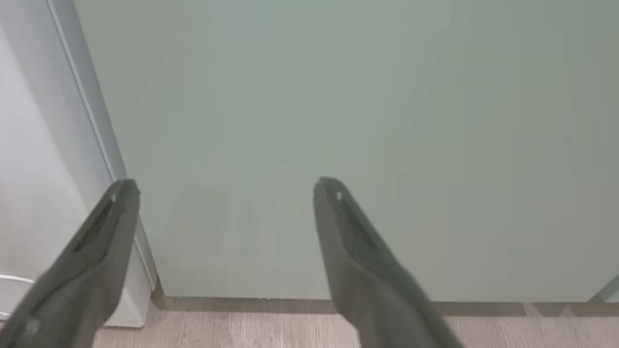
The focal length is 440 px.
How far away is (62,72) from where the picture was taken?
23.0 cm

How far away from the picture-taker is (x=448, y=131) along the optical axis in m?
0.297

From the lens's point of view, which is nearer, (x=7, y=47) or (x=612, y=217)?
(x=7, y=47)

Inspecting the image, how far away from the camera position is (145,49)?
22.5 cm

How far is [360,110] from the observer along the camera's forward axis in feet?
0.906

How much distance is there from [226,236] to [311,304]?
23.6 centimetres

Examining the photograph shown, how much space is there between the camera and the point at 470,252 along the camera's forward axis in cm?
41.2

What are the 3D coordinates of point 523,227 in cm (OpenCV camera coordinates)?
(17.0, 4.3, 38.9)

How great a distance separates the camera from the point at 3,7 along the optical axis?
0.616ft

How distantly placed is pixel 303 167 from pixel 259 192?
41 millimetres

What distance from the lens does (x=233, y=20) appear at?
0.220 metres

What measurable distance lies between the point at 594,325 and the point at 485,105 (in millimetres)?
445

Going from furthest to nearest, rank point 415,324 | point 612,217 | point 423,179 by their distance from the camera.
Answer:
1. point 612,217
2. point 423,179
3. point 415,324

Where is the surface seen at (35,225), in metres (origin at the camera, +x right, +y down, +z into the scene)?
(-0.217, 0.042, 0.314)

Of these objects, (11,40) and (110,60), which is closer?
(11,40)

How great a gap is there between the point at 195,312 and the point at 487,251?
1.097 feet

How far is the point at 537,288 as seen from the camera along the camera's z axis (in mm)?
471

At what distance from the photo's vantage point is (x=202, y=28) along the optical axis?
221 mm

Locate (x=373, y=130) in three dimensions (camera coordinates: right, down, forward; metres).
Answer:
(0.040, -0.028, 0.289)

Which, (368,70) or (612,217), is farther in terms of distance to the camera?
(612,217)

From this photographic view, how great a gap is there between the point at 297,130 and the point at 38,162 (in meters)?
0.174

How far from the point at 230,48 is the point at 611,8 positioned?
19.4 centimetres

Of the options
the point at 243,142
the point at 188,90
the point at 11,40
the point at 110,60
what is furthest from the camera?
the point at 243,142
